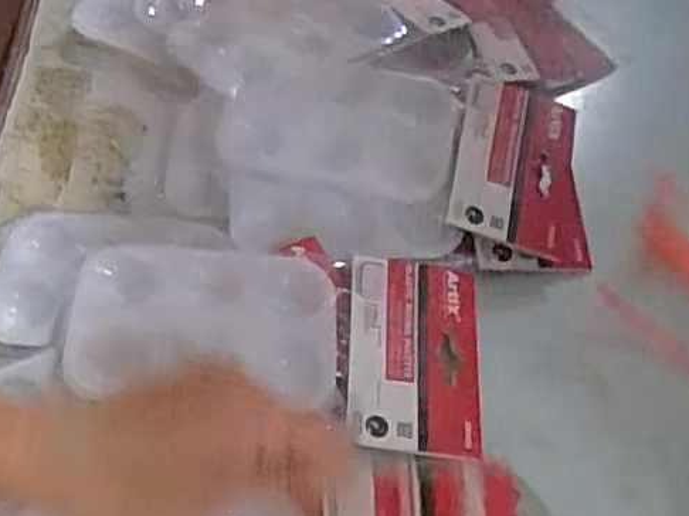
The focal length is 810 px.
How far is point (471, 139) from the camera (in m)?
0.43
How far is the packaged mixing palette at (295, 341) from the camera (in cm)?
38.3
